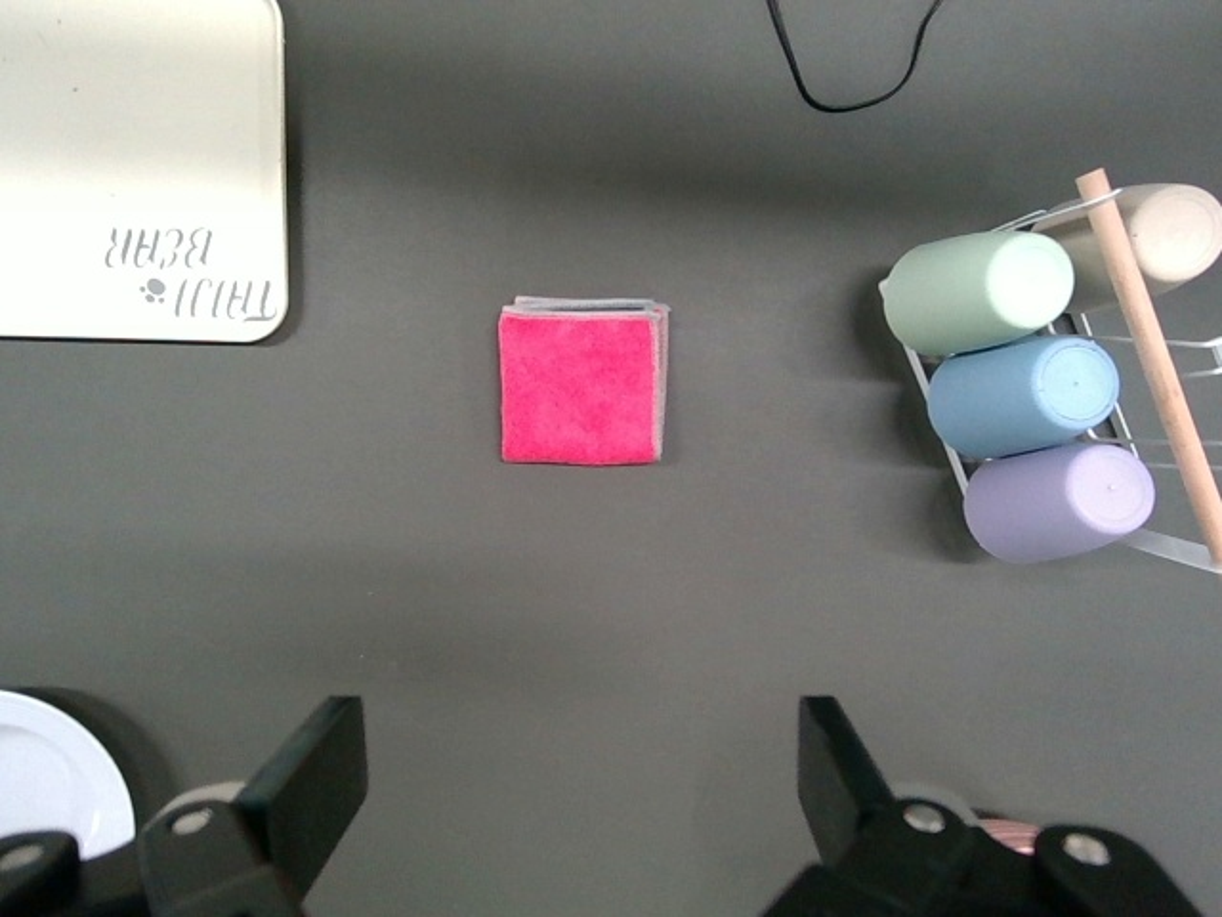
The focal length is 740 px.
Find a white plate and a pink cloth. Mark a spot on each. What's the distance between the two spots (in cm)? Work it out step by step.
White plate: pixel (62, 782), depth ≈ 58.8 cm
Pink cloth: pixel (583, 362), depth ≈ 54.6 cm
Offset in the image plane ≈ 53.5 cm
Depth offset = 58.8 - 54.6 = 4.2 cm
Distance = sqrt(offset in the image plane^2 + depth offset^2) = sqrt(53.5^2 + 4.2^2) = 53.7 cm
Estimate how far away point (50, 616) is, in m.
0.591
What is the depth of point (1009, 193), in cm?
54.7
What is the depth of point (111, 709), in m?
0.598
